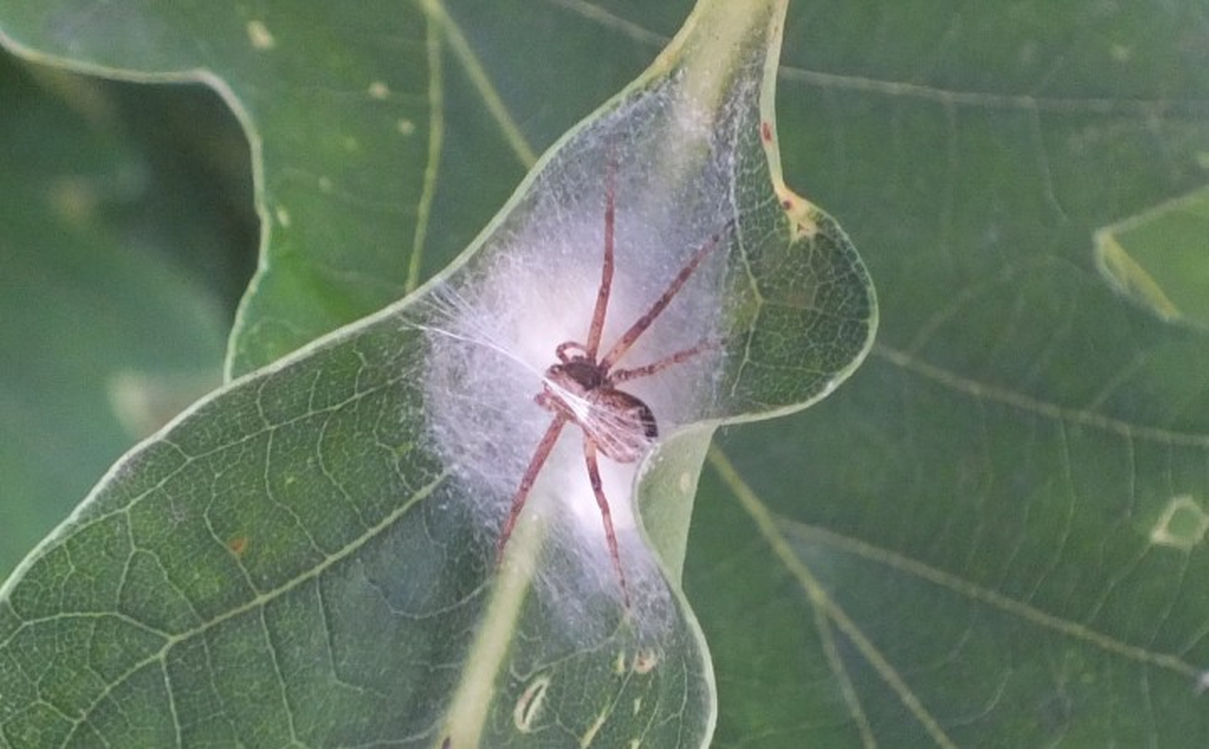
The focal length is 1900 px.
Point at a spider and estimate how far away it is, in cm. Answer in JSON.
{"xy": [600, 393], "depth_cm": 14.9}
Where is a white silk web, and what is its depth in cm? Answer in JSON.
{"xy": [561, 301], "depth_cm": 13.5}
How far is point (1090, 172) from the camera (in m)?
0.13
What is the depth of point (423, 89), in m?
0.14
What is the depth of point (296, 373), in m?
0.12
